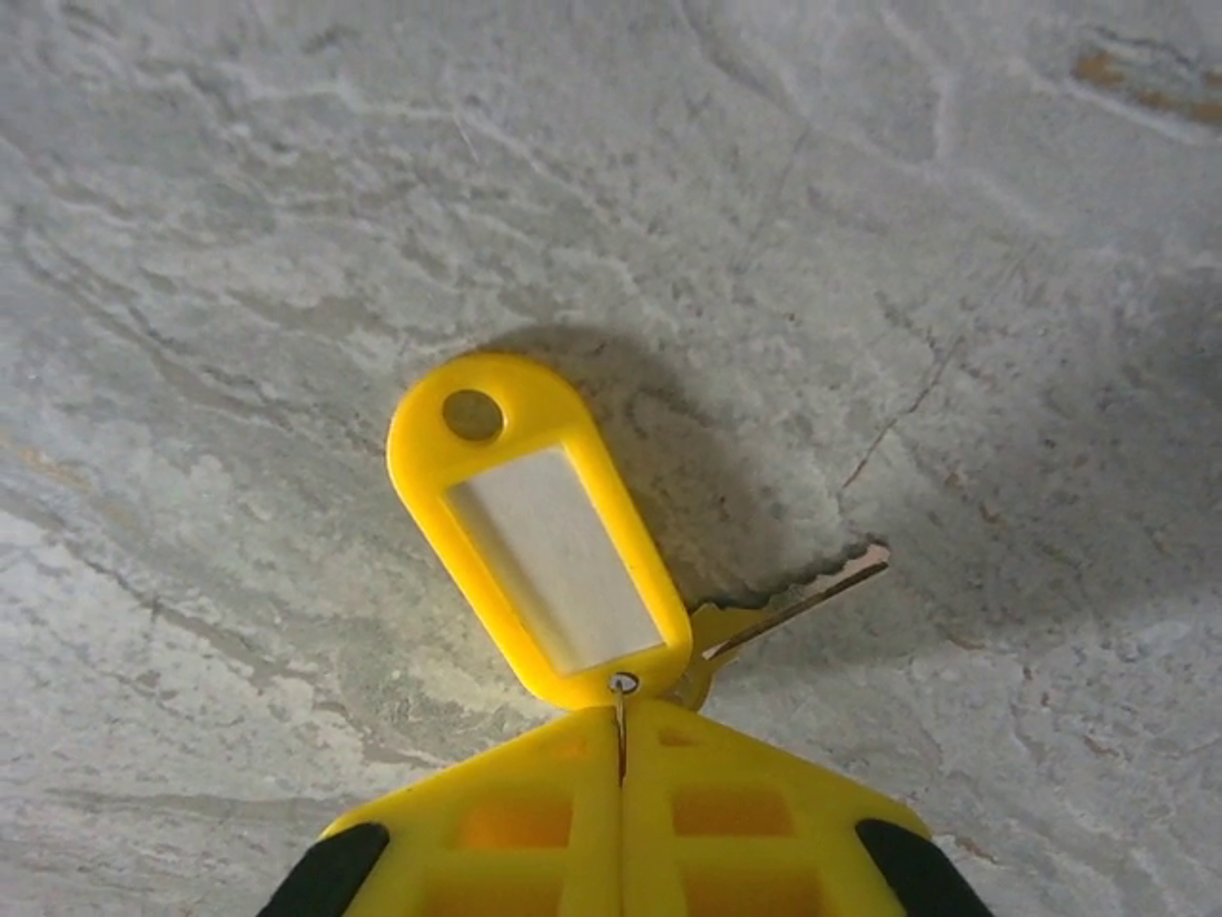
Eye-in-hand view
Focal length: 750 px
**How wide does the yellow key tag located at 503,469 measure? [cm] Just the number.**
2.1

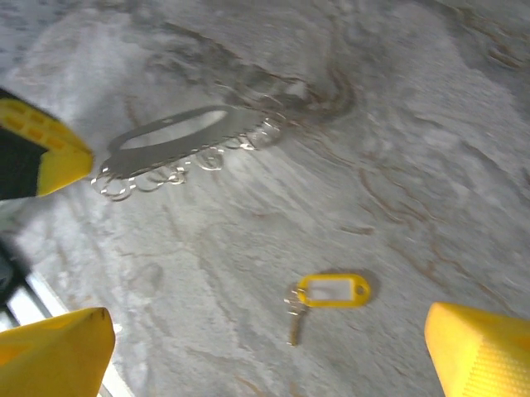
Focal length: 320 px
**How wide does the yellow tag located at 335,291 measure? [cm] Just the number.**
2.2

